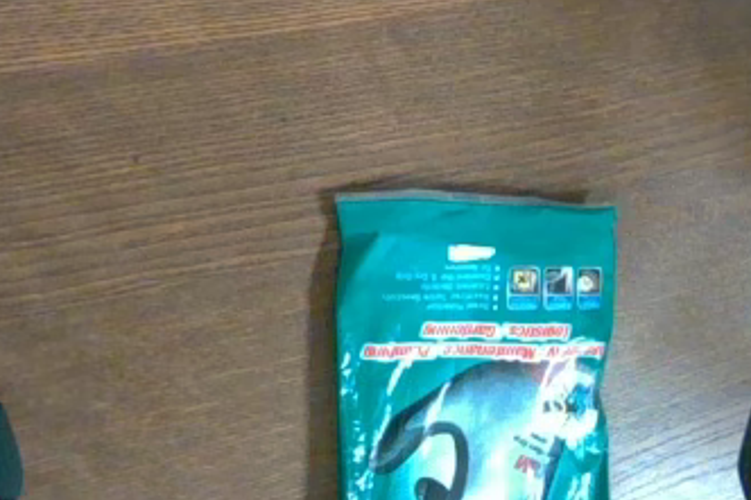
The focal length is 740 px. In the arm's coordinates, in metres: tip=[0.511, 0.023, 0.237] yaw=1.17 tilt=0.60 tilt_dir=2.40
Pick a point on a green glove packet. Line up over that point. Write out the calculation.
Green glove packet: at (476, 383)
Spot straight below the gripper: (261, 305)
Offset right in the picture: about 0.098 m
Offset up in the picture: about -0.034 m
Picture right, in the arm's axes = (cos(yaw), sin(yaw)) = (cos(1.17), sin(1.17)) = (0.390, 0.921)
Picture up, in the arm's axes = (-sin(yaw), cos(yaw)) = (-0.921, 0.390)
Move = offset right * picture right + offset up * picture up = 0.098 * (0.390, 0.921) + (-0.034) * (-0.921, 0.390) = (0.070, 0.077) m
Goal = tip + move = (0.511, 0.023) + (0.070, 0.077) = (0.581, 0.100) m
Length of the move = sqrt(0.070^2 + 0.077^2) = 0.104 m
Already lined up (within 0.02 m)? 0.104 >= 0.02, so no
